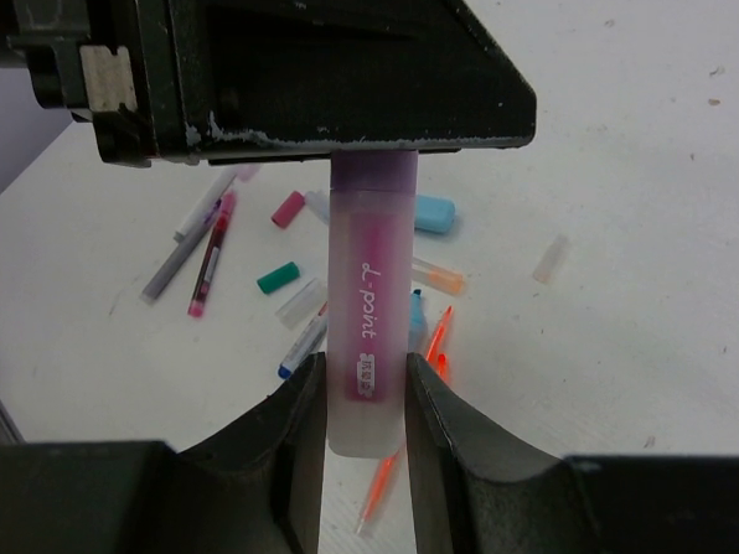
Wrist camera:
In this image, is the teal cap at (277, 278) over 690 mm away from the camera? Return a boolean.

False

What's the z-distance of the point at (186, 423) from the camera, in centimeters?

The depth is 33.8 cm.

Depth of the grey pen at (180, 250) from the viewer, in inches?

That's 15.8 in.

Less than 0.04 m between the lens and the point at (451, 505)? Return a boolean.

False

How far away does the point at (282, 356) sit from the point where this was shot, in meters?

It's roughly 0.339 m from the lens.

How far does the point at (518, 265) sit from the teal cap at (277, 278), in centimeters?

They're about 17.2 cm apart.

